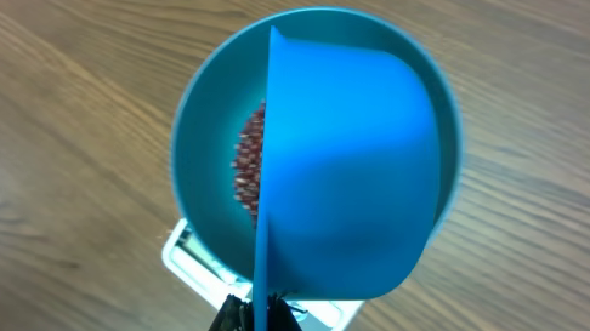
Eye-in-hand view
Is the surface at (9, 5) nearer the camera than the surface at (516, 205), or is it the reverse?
The surface at (516, 205)
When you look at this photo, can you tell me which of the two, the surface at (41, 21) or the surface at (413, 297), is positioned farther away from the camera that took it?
The surface at (41, 21)
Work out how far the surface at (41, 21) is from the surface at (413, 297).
About 0.45 m
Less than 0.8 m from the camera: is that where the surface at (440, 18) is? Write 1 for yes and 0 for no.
1
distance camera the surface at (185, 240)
About 0.32 m
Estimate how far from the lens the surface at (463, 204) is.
About 0.30 m
